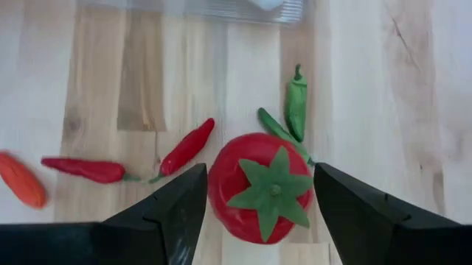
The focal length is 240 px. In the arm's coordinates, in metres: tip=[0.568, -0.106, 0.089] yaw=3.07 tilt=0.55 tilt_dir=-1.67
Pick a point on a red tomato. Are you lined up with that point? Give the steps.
Red tomato: at (259, 187)
Going straight down, the gripper lands at: (259, 174)
Error right in the image ≈ -0.001 m
Error up in the image ≈ -0.006 m
Image right, in the arm's axes = (cos(yaw), sin(yaw)) = (cos(3.07), sin(3.07)) = (-0.997, 0.072)
Image up, in the arm's axes = (-sin(yaw), cos(yaw)) = (-0.072, -0.997)
Move = error right · image right + error up · image up = -0.001 · (-0.997, 0.072) + (-0.006) · (-0.072, -0.997) = (0.001, 0.006) m
New position = tip + move = (0.568, -0.106) + (0.001, 0.006) = (0.569, -0.100) m
Distance to move = √(0.001² + 0.006²) = 0.006 m
Lined up (within 0.02 m)? 0.006 < 0.02, so yes
